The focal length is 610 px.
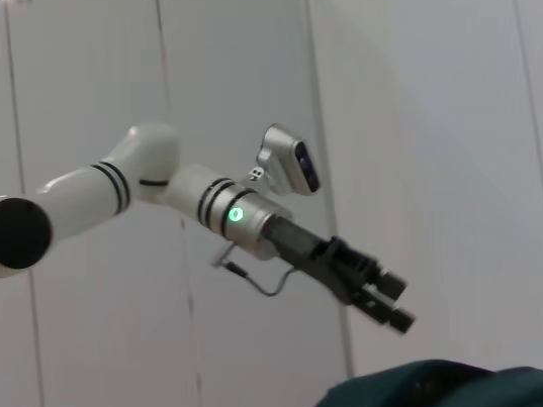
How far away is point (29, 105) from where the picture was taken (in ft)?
5.043

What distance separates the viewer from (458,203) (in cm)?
92.7

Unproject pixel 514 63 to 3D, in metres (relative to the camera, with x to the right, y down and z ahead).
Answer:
(0.304, -0.176, 0.769)

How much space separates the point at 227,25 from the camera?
5.129 ft

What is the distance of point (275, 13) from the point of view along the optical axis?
5.138 ft

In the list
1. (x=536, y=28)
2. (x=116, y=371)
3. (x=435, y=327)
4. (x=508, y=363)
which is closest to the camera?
(x=536, y=28)

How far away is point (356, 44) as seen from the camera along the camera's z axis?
1251mm

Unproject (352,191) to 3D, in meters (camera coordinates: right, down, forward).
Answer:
(0.180, -0.027, 1.361)

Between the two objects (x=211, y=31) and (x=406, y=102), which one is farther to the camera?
(x=211, y=31)

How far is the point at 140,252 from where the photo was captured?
5.011 feet

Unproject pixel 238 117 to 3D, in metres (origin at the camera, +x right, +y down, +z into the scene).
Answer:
(-0.085, -0.219, 1.552)

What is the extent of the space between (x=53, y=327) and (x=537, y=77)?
1238mm

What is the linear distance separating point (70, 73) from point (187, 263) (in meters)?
0.560

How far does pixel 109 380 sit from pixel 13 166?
1.893ft

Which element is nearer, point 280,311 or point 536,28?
point 536,28

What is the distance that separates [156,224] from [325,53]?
1.932 feet

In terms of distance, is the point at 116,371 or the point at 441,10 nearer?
the point at 441,10

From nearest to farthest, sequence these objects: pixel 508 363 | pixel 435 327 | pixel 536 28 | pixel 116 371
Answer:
pixel 536 28, pixel 508 363, pixel 435 327, pixel 116 371

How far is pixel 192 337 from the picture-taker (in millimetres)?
1518

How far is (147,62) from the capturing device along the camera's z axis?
5.095ft

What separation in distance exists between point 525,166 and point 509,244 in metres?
0.113

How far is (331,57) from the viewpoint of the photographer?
1405mm

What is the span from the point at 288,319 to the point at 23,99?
0.857m
